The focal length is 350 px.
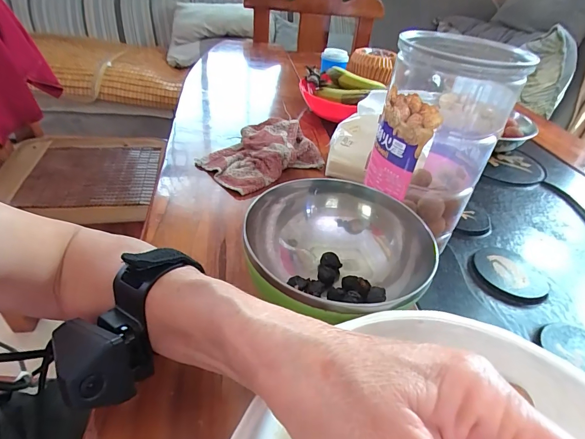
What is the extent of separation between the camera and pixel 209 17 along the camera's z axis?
80.30 inches

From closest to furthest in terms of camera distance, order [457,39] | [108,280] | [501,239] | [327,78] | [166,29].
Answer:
1. [108,280]
2. [457,39]
3. [501,239]
4. [327,78]
5. [166,29]

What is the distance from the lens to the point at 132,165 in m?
1.096

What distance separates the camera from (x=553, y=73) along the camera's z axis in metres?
1.725

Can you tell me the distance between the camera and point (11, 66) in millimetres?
967

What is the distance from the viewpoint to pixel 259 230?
31.2 cm

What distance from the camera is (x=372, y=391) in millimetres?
114

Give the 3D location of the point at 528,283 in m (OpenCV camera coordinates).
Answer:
(0.253, 0.069, 0.377)

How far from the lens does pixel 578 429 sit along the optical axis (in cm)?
20.0

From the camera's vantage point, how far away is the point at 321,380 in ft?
0.394

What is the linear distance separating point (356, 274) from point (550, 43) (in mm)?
2040

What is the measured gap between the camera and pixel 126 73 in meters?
1.951

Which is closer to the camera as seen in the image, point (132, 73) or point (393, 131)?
point (393, 131)

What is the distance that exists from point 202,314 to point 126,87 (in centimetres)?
210.3

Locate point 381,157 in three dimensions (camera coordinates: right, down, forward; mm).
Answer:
(84, -59, 331)

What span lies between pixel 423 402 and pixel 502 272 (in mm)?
333

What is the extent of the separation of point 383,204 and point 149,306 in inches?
8.67

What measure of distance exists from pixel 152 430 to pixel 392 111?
299 mm

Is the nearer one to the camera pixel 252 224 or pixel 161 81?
pixel 252 224

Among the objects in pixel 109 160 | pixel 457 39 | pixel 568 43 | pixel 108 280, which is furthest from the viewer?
pixel 568 43

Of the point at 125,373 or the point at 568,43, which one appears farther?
the point at 568,43

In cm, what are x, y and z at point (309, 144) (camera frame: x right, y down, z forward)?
(2.8, -12.3, 58.1)

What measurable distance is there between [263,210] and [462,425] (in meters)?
0.229
